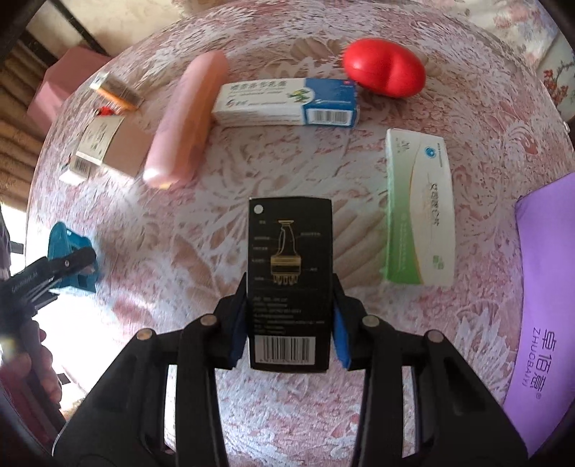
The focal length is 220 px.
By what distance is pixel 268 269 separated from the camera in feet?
0.311

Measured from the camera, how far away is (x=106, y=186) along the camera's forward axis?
0.638ft

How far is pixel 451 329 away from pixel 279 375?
0.132 metres

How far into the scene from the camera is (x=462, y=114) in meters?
0.142

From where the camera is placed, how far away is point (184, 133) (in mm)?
150

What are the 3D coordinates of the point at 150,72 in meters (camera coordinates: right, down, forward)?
(-0.210, -0.229, 0.223)

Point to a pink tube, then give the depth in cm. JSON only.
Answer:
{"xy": [187, 118], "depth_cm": 15.1}

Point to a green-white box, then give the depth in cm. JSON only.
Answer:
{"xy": [418, 208], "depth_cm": 11.9}

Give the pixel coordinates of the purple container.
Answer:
(543, 323)

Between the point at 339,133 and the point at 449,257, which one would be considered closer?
the point at 449,257

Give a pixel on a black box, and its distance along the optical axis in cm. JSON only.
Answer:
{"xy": [290, 272], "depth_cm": 9.4}

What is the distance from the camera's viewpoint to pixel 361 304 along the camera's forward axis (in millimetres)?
89

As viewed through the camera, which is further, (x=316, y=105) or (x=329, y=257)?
(x=316, y=105)

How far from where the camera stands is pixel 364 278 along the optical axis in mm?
136

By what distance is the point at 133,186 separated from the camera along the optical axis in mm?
185

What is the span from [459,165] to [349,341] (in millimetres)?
162

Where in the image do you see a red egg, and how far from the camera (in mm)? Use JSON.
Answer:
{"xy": [383, 67], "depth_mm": 123}

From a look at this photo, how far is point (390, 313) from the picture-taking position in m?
0.129

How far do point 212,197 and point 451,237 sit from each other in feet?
0.570

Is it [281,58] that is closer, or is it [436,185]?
[436,185]

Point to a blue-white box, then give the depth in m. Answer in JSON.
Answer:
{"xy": [287, 102], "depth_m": 0.142}

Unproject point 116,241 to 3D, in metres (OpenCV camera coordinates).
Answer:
(-0.181, 0.018, 0.180)

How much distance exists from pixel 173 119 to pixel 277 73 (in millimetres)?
107
